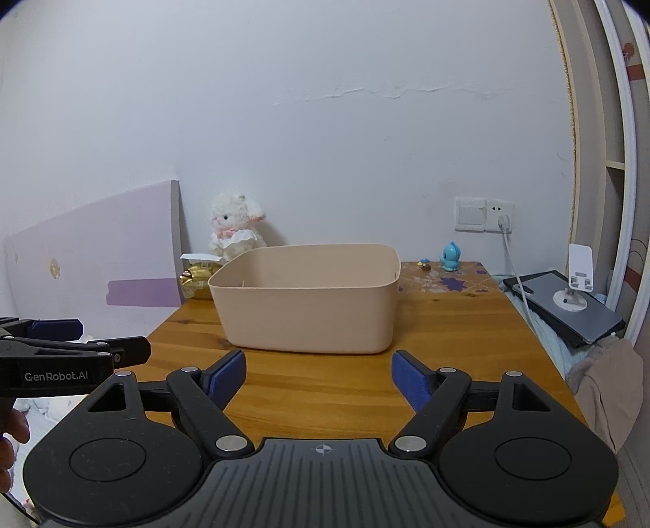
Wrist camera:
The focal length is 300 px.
How far is point [374, 432] located from point [229, 137]? (in m)
0.795 m
Would you say point [186, 185] or point [374, 432] is farther from the camera?
Point [186, 185]
Range to point [229, 137]? (in m)
0.753 m
I need to know which of point [256, 474] and point [271, 175] is farther from the camera.
Point [271, 175]
From this vantage point, how far off is point [522, 278]? (in m)
0.712 m
What's the camera depth reading for point [208, 124]? (in m)
0.744 m
